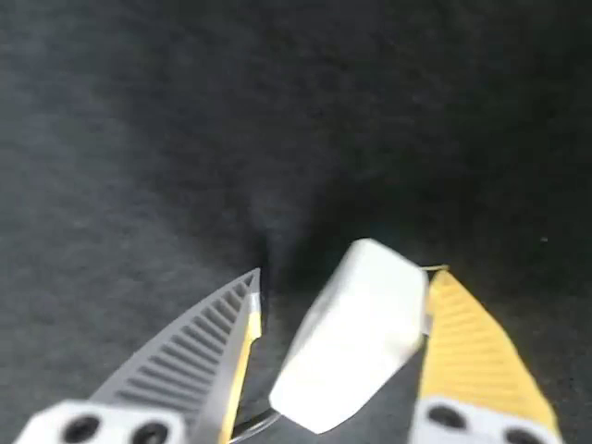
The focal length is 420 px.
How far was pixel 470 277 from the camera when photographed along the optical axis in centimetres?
12.9

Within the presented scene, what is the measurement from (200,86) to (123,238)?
4.9cm

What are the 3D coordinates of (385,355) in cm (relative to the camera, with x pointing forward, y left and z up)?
(10.6, -2.5, -3.5)

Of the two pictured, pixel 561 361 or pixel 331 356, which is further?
pixel 561 361

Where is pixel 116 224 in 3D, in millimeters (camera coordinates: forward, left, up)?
(117, 47, -2)

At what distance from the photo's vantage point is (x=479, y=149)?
0.11m

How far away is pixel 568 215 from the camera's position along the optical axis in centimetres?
11.8

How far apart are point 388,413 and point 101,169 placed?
0.440ft

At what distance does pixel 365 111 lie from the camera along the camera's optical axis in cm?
10.2

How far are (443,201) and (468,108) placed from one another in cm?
2.5

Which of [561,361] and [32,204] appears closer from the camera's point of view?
[32,204]

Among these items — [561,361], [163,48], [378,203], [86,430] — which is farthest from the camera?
[561,361]

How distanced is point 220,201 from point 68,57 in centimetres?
4.8

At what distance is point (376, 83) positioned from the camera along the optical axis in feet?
0.33

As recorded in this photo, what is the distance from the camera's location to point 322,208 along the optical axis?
11.6cm

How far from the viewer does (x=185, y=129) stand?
104 millimetres

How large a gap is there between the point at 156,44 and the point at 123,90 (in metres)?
0.01

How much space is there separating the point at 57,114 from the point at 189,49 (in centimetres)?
3.6

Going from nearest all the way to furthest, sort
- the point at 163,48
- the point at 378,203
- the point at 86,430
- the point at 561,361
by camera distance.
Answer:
the point at 86,430 → the point at 163,48 → the point at 378,203 → the point at 561,361

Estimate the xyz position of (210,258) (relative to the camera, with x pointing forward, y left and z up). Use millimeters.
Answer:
(124, 22, -12)

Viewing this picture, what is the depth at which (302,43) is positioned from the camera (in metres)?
0.09

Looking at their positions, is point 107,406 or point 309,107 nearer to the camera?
point 107,406

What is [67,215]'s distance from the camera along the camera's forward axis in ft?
0.38
